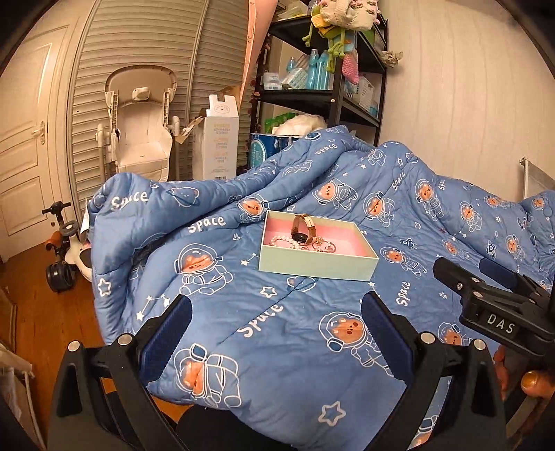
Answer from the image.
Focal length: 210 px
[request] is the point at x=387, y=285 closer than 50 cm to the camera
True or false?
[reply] true
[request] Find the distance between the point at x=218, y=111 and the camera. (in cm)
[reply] 58 cm
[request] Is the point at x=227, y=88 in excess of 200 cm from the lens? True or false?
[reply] false
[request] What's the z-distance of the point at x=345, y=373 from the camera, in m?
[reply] 0.18 m
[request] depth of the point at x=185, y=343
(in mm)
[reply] 206 mm
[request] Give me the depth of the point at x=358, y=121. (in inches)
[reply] 48 in
